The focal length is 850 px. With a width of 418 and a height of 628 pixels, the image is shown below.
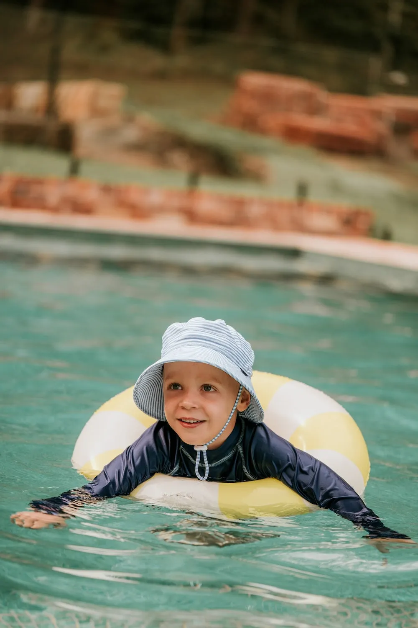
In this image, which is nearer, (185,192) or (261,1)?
(185,192)

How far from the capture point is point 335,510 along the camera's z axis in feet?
7.78

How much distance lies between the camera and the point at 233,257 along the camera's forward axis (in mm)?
9633

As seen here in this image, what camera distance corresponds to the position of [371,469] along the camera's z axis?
3.22 metres

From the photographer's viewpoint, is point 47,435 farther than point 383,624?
Yes

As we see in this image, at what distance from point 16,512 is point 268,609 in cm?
84

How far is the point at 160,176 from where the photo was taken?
48.6 ft

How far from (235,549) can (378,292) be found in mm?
5918

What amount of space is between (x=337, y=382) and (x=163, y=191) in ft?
26.3

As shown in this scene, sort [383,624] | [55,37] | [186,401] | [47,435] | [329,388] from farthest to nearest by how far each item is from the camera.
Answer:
1. [55,37]
2. [329,388]
3. [47,435]
4. [186,401]
5. [383,624]

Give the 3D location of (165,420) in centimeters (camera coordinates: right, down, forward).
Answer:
(-13, 32, 252)

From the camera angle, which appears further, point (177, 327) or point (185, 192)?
point (185, 192)

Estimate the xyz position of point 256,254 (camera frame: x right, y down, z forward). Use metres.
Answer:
(0.54, -0.68, 9.70)

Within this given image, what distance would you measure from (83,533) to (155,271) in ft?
20.6

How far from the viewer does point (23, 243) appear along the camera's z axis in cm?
908

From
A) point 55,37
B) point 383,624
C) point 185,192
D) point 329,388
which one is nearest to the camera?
point 383,624

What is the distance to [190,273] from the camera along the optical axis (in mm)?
8586

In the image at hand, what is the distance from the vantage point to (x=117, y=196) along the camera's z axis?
1205 cm

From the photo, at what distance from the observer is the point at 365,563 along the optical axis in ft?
7.39

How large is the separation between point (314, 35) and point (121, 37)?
12.6ft

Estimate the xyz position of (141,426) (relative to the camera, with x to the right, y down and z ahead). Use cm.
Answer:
(-22, 36, 272)

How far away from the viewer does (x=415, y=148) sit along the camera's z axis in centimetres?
1619

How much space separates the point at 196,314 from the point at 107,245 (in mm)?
3421
